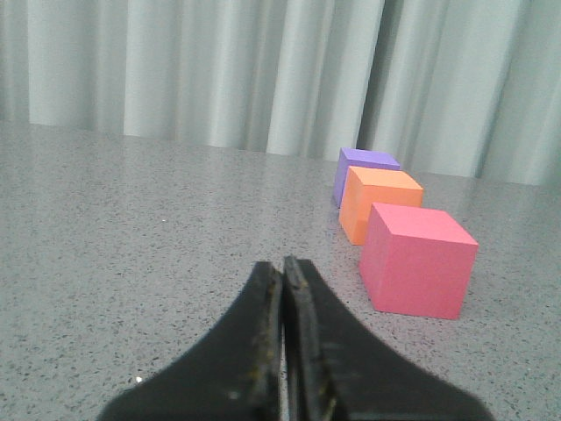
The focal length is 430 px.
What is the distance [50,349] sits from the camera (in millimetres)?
230

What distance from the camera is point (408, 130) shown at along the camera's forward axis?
73.8 centimetres

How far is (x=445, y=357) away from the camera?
26.9cm

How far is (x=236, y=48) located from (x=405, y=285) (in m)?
0.49

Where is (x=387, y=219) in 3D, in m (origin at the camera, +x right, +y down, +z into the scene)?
(0.077, 0.021, 0.313)

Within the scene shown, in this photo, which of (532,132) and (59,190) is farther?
(532,132)

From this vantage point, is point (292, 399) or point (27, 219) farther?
point (27, 219)

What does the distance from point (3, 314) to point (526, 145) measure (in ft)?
2.54

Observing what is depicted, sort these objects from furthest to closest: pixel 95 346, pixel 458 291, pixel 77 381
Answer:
pixel 458 291
pixel 95 346
pixel 77 381

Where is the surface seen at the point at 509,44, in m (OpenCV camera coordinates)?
(0.351, -0.225, 0.666)

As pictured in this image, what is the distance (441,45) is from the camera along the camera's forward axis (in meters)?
0.70

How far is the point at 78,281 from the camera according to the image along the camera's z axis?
291 millimetres

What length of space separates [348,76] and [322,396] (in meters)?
0.66

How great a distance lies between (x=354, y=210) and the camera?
41.2 centimetres

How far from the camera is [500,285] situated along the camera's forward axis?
37.0cm

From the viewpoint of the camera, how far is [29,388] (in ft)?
0.67

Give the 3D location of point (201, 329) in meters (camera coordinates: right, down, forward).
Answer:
(-0.048, 0.084, 0.261)

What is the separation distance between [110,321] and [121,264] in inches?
2.69

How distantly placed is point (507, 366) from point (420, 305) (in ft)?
0.20

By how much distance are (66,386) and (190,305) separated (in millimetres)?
88

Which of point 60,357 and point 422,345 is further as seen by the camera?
point 422,345

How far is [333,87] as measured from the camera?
69.9cm

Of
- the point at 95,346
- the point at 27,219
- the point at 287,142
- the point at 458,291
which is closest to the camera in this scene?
the point at 95,346
